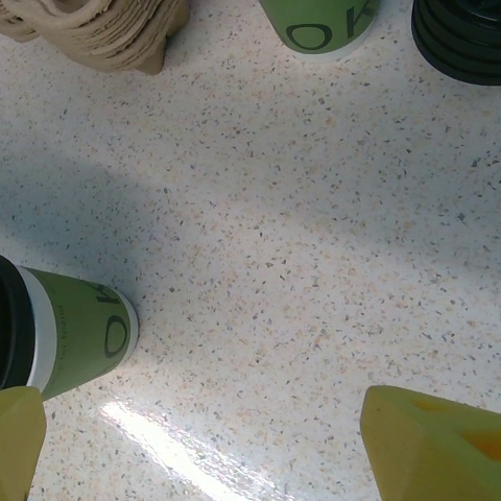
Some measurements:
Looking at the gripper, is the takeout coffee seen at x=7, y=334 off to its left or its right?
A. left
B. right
A.
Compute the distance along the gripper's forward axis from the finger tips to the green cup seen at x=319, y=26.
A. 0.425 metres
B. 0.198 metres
B.
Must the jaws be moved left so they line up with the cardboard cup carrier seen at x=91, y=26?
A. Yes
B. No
A.
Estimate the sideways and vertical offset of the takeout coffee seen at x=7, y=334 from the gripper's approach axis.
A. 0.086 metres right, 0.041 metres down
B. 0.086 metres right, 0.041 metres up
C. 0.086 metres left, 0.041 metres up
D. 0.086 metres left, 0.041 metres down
D.
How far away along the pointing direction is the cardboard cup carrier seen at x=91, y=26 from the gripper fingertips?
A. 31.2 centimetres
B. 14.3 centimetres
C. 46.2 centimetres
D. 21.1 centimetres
D.
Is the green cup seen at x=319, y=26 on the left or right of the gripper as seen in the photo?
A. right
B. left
A.
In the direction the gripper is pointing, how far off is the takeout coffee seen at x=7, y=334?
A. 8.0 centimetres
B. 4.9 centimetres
A.
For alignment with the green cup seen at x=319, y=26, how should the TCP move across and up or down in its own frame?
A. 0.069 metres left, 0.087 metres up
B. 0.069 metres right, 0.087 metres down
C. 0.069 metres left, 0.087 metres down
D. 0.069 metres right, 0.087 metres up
D.
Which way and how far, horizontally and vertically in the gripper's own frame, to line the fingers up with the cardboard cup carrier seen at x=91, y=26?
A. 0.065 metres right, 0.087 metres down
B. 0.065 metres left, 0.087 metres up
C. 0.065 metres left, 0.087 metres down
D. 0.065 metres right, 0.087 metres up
B.
